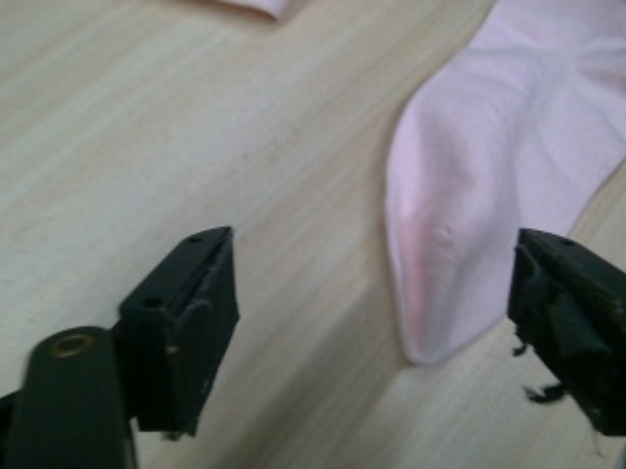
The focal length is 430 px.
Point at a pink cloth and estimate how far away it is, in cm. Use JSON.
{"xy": [525, 122], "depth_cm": 15.7}
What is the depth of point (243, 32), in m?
0.159
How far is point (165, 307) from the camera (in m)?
0.065
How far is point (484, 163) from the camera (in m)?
0.135
